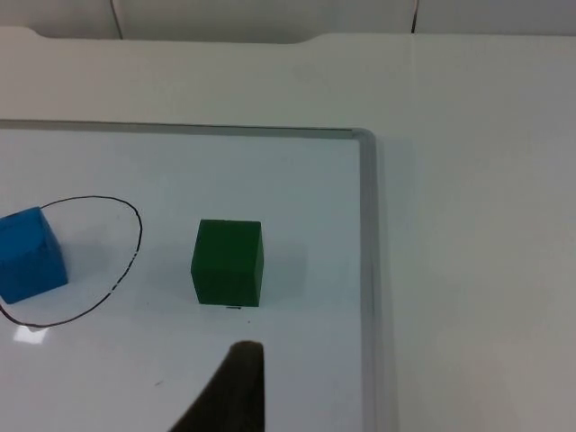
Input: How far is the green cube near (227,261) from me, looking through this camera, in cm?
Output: 39.9 centimetres
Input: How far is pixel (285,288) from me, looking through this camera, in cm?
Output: 44.4 centimetres
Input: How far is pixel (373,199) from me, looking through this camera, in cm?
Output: 50.6 centimetres
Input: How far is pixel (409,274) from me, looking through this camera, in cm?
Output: 45.2 centimetres
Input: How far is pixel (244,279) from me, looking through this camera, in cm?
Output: 40.2 centimetres
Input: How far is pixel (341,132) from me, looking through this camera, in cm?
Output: 57.0 centimetres
